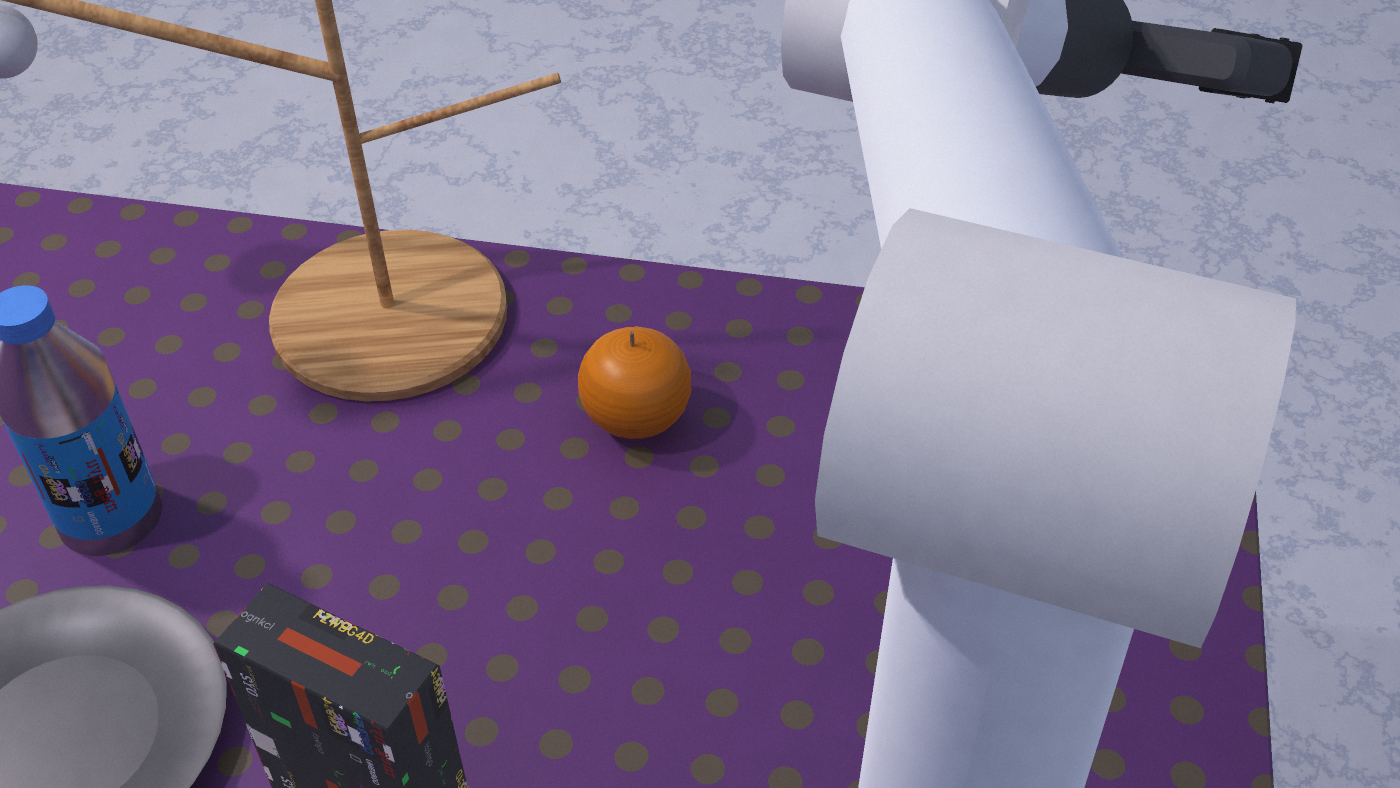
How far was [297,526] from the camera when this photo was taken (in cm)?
92.8

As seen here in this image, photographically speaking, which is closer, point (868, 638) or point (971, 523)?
point (971, 523)

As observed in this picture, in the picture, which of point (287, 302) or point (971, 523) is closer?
point (971, 523)

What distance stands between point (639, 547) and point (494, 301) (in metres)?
0.22

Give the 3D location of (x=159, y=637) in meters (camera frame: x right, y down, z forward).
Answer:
(-0.291, 0.131, 0.860)

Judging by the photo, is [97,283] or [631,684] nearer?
[631,684]

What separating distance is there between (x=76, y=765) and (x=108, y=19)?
394 mm

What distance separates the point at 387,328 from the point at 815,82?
1.498 ft

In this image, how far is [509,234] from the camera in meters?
2.07

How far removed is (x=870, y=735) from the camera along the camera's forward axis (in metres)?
0.43

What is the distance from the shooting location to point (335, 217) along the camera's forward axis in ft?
6.89

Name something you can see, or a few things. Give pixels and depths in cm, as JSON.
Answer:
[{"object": "bottle", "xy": [72, 429], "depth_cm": 84.3}]

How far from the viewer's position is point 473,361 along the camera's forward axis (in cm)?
100.8

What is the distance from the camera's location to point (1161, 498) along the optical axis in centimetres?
31.4

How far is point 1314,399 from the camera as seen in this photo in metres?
1.86

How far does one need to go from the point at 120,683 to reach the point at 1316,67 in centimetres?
198.8

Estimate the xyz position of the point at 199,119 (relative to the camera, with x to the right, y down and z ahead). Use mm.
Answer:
(-706, -387, 2251)

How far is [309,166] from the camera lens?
2.18 metres
